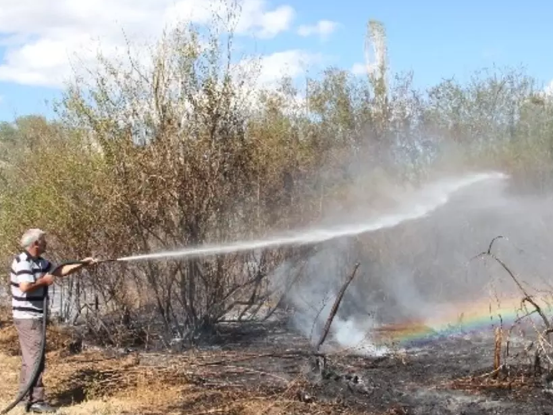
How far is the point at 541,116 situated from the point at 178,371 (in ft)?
53.9

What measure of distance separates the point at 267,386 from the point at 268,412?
1324 mm

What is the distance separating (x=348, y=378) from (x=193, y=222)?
443 centimetres

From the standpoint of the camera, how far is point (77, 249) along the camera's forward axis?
12.6 meters

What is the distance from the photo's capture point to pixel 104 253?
12.3 metres

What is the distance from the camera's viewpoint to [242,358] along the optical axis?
9.33 m

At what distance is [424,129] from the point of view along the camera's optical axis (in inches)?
808

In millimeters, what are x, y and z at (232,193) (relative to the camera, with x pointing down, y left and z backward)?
(-245, 779, -12315)

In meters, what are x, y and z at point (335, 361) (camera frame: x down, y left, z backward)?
(2.23, -0.85, -9.88)

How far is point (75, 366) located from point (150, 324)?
2.05 meters

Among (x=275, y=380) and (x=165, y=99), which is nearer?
(x=275, y=380)

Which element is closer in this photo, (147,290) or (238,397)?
(238,397)

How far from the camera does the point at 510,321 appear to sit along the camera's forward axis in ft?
55.5

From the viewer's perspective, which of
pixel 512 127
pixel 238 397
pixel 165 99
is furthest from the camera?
pixel 512 127

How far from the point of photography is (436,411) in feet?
23.7

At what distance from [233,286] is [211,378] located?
3.52 metres

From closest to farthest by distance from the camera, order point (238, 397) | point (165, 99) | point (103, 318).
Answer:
1. point (238, 397)
2. point (165, 99)
3. point (103, 318)

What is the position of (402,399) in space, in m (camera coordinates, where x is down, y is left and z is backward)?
(2.20, -1.44, -7.76)

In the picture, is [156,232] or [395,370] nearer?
[395,370]

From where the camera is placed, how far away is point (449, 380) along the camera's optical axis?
8610mm

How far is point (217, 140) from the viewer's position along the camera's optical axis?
1172 centimetres

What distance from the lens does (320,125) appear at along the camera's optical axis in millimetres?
18443

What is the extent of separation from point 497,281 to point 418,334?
21.5 feet
